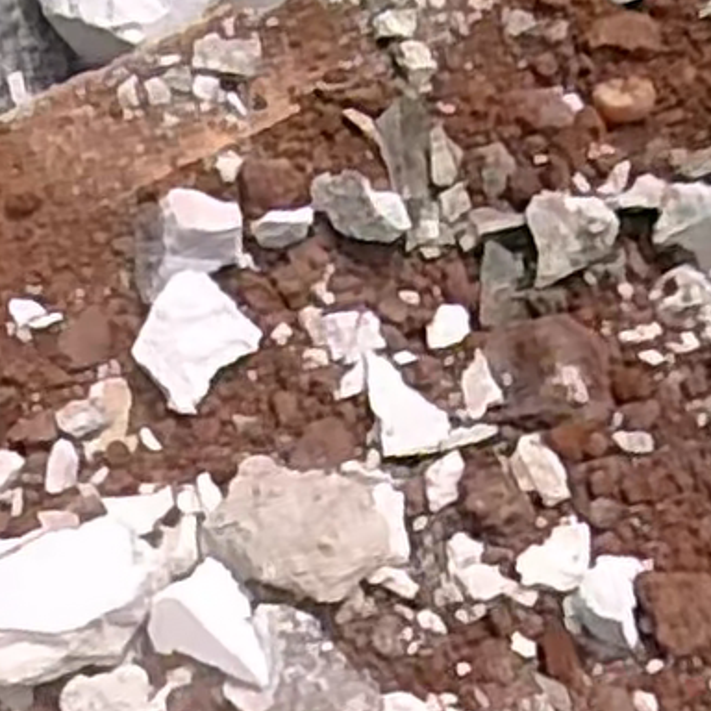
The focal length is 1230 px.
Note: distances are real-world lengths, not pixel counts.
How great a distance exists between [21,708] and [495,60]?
59.8cm

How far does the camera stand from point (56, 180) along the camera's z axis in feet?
3.001

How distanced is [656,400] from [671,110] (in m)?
0.277

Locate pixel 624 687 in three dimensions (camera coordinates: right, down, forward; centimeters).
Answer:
(14.9, 18.5, 70.1)

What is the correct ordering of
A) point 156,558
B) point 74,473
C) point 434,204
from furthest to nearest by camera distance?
1. point 434,204
2. point 74,473
3. point 156,558

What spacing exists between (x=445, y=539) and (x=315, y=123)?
361 millimetres

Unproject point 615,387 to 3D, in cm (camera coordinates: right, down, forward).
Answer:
(16.3, 2.0, 79.3)

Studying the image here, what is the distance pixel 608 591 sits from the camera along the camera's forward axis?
2.347 ft

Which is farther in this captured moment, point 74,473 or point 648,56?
point 648,56

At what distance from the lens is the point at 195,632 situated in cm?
70.5

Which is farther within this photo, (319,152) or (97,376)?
(319,152)

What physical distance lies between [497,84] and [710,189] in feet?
0.643

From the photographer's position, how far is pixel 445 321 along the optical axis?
85.4cm

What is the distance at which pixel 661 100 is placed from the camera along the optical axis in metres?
0.958

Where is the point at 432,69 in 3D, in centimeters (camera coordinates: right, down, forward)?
(5.9, -22.3, 96.6)

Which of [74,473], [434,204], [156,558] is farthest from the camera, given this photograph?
[434,204]

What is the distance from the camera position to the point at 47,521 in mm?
773

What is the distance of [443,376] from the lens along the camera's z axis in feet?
2.700

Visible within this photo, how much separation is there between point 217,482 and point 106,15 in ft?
1.407

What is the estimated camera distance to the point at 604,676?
706 mm

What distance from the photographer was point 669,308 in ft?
2.793

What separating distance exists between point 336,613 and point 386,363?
17.5cm
